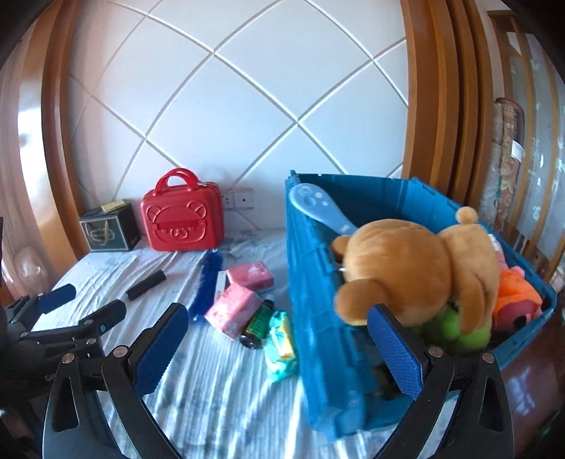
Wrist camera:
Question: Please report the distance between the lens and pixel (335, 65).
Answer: about 56.9 centimetres

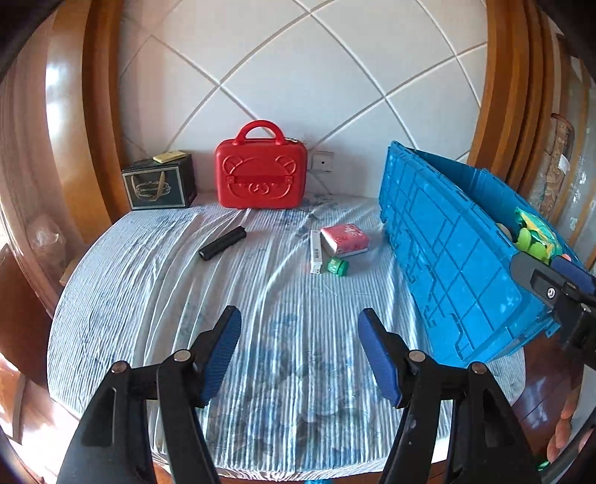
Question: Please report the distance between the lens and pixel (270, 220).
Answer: about 71.5 centimetres

